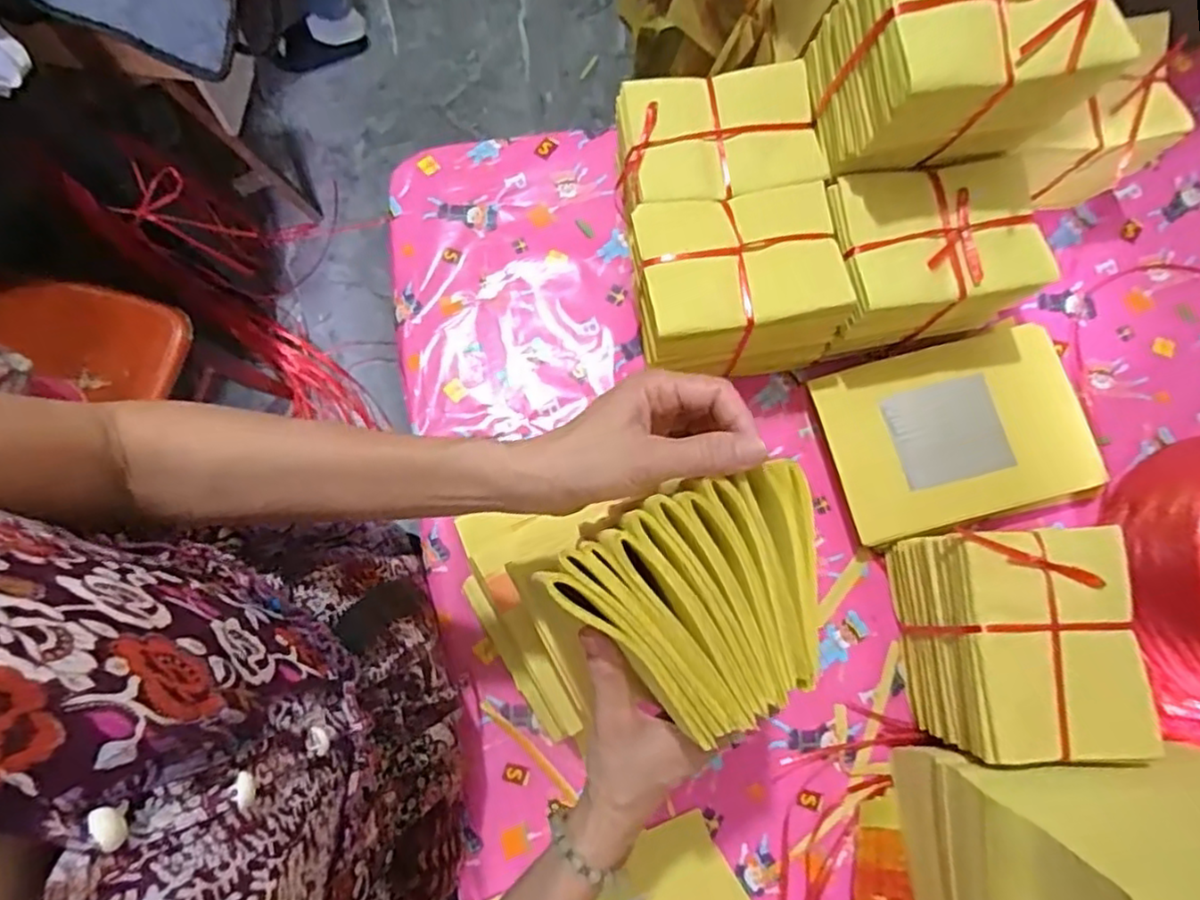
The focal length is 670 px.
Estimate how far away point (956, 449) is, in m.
0.622
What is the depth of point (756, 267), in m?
0.550
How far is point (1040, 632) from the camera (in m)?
0.495
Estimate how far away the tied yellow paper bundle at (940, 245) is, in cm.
62.1
